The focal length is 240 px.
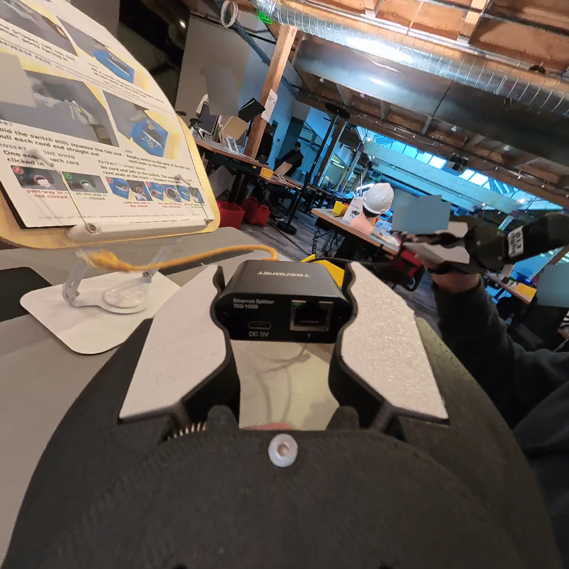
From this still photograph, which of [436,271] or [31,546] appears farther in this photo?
[436,271]

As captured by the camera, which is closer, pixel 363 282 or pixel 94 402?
pixel 94 402

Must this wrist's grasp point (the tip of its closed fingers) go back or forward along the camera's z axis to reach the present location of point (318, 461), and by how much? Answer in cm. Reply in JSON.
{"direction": "back", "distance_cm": 9.5}

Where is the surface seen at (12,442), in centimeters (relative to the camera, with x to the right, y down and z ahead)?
(-26.3, 15.2, 23.1)

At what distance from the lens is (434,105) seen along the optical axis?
3464 millimetres

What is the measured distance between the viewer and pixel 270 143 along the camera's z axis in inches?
179.65

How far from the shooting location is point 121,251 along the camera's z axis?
0.564 m

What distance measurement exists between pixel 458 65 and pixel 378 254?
284.9cm

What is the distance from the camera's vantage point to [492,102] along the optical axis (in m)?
3.184

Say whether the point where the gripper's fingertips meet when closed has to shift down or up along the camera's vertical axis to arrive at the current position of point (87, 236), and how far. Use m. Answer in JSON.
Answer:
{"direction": "up", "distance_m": 0.044}

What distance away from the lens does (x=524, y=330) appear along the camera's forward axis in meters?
2.143

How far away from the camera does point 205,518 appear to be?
4.1cm

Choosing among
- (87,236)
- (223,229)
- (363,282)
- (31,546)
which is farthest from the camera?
(223,229)

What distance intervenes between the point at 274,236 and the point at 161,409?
369.3 cm

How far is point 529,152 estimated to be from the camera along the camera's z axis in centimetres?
330.7

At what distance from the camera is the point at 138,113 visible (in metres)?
0.379

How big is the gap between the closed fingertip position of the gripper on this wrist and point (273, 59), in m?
5.242

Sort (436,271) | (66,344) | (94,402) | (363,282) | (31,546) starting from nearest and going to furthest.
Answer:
(31,546)
(94,402)
(363,282)
(66,344)
(436,271)

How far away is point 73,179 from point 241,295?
1.055 feet

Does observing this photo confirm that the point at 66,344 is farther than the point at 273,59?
No

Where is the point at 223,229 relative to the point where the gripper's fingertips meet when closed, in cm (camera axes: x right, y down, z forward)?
(-24.6, -21.0, 82.1)

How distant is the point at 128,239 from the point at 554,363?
0.741 m

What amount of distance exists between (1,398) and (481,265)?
2.061ft

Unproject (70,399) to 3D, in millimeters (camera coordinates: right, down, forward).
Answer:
(-249, 134, 278)

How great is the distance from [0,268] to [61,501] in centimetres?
55.2

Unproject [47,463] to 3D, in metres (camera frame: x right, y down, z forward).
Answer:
(-0.050, 0.038, 0.051)

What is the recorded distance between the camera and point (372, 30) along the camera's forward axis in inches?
118.73
